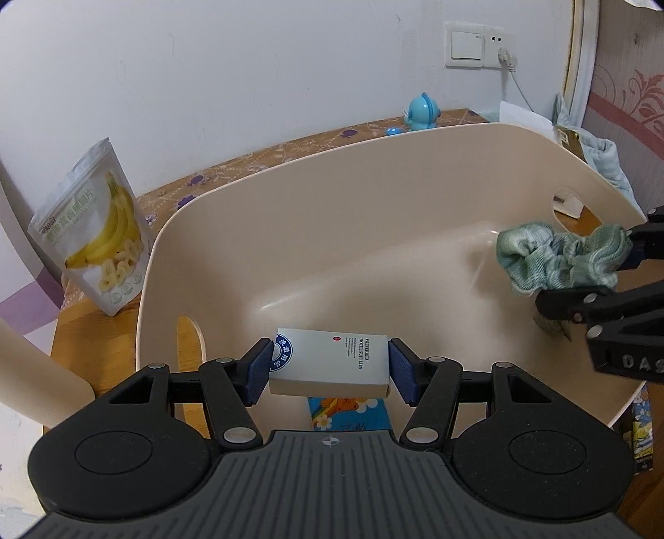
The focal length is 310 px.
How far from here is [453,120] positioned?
464 mm

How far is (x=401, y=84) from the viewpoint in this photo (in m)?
0.440

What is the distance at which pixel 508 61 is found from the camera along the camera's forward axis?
1.402 feet

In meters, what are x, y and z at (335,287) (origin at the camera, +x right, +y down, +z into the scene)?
(0.004, 0.013, 0.264)

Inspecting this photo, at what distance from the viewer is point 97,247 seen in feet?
0.783

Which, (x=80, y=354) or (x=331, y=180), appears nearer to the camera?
(x=331, y=180)

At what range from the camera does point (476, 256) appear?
0.866 feet

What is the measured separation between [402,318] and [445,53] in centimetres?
46.8

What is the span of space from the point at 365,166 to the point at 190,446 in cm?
19.8

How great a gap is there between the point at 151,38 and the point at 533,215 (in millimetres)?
500

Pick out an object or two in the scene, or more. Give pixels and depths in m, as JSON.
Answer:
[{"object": "small white box", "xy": [330, 365], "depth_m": 0.140}]

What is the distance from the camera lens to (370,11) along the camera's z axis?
13.17 inches

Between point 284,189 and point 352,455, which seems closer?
point 352,455

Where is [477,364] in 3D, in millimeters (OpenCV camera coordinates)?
(110, 70, 207)

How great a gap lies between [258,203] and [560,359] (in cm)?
25.9

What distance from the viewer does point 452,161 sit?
22.3 cm

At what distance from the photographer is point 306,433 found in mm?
61

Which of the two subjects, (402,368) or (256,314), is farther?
(256,314)
